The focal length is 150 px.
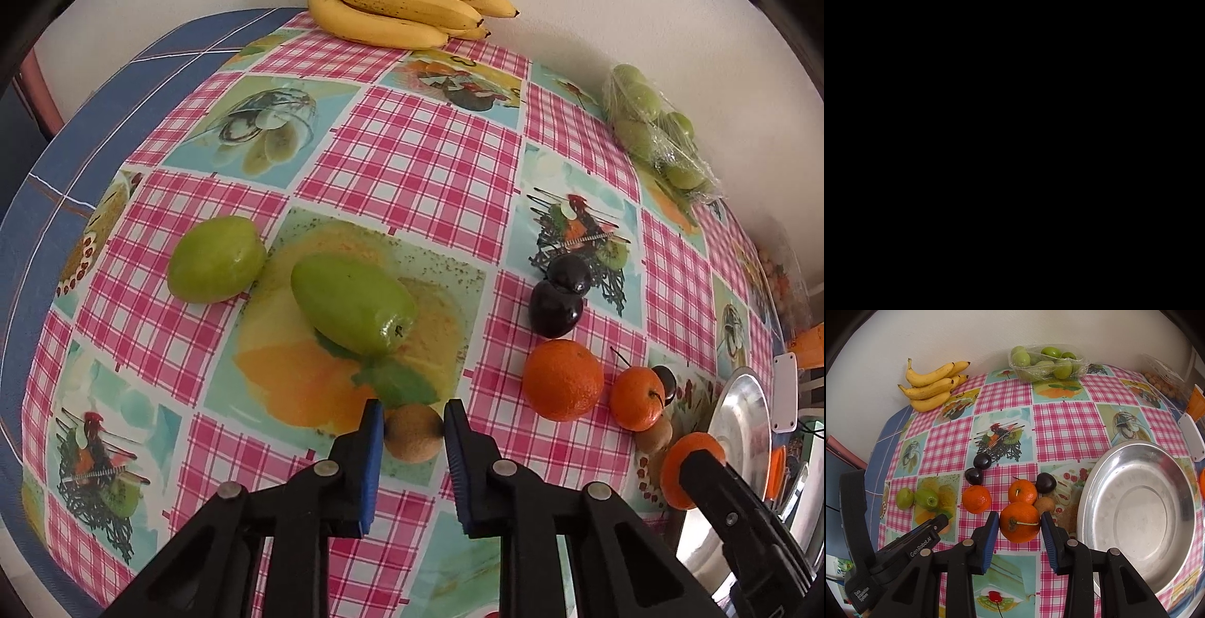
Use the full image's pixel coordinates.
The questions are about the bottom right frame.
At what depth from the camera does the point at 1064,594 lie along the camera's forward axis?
0.453 feet

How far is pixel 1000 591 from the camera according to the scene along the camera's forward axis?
0.155m

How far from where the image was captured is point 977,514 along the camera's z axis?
0.672ft

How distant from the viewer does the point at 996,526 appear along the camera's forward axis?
0.349ft

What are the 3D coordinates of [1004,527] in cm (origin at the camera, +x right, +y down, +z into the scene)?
(-1.2, 4.2, 11.5)

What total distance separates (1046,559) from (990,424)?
24.5 cm

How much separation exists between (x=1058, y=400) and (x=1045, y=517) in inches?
9.24

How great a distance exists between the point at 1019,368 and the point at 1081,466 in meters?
0.230

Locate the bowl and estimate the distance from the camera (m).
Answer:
(1106, 480), 0.176 m

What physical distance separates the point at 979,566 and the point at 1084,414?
26.9cm

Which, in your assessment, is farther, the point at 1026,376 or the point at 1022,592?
the point at 1026,376

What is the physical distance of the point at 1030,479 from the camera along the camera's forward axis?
0.207 metres

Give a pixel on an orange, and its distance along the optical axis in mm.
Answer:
[1020, 522], 110 mm

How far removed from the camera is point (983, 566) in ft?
0.211

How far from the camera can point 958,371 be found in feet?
1.034

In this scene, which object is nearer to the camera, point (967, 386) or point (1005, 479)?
point (1005, 479)

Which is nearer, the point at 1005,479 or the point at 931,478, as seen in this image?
the point at 1005,479

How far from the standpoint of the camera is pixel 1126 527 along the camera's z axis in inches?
5.99

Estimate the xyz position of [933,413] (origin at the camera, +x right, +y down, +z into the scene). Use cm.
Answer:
(-24.0, -18.1, 33.5)
